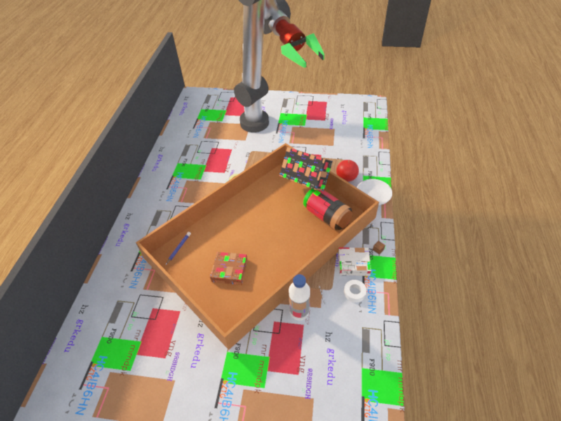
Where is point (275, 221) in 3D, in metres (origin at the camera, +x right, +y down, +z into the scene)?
(-0.014, 0.034, 1.295)

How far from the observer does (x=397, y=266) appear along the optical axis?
2.279m

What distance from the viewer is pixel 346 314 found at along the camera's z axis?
1.083 meters

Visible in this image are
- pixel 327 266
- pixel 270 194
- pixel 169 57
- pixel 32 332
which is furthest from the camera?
pixel 169 57

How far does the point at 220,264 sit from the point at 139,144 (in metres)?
0.578

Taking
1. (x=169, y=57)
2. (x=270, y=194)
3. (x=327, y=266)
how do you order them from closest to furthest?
(x=327, y=266)
(x=270, y=194)
(x=169, y=57)

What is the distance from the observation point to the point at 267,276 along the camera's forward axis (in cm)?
116.3

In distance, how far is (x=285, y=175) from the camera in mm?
1324

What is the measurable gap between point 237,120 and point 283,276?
755mm

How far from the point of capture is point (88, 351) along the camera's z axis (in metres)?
1.041

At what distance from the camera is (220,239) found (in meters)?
1.256

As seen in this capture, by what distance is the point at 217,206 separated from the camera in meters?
1.338

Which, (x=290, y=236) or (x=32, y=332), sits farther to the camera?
(x=290, y=236)

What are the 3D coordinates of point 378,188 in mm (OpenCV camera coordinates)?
(325, -73, 1367)

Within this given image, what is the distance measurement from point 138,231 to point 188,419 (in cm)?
59.3

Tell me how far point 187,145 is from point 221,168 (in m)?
0.195

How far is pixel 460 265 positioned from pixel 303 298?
1.585 meters

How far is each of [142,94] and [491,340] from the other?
74.85 inches

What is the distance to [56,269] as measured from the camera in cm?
105.0

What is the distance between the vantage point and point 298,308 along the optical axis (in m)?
1.027

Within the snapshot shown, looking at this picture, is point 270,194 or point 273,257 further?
point 270,194

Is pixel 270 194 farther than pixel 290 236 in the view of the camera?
Yes

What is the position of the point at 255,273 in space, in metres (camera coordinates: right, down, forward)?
(-0.071, 0.179, 1.172)
